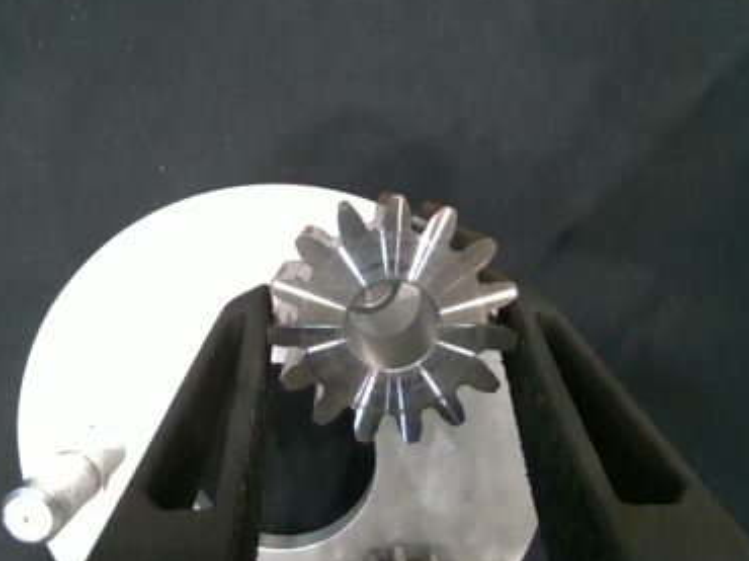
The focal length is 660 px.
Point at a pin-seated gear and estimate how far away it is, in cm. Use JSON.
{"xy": [391, 337], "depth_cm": 10.7}
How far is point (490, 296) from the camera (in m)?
0.11
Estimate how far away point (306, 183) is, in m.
0.16
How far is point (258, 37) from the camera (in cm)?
15.8
